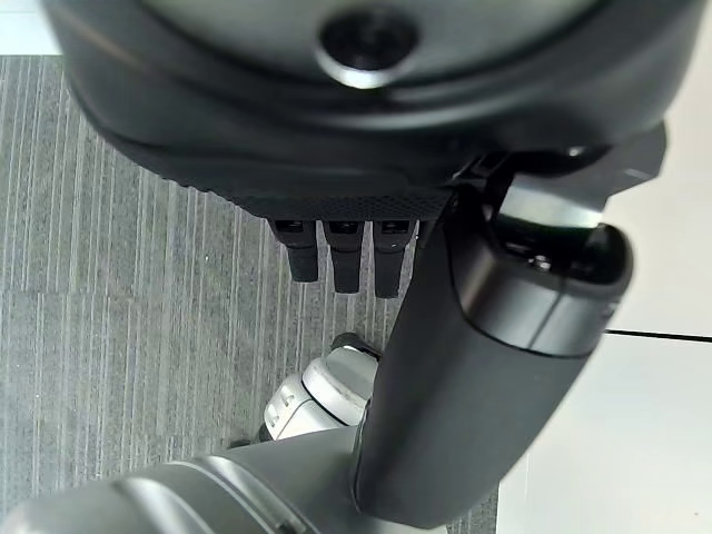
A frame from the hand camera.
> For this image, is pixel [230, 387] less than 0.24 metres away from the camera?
Nope.
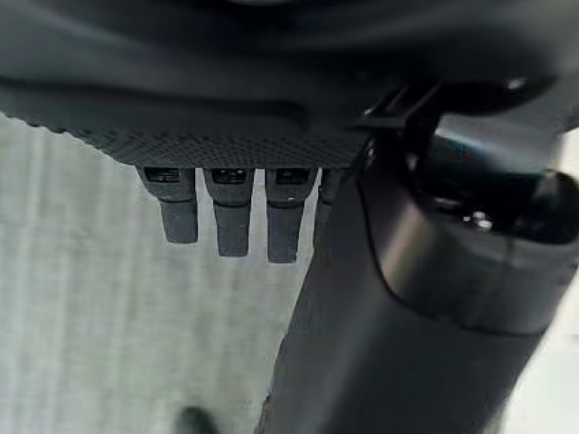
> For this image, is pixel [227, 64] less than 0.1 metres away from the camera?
Yep.
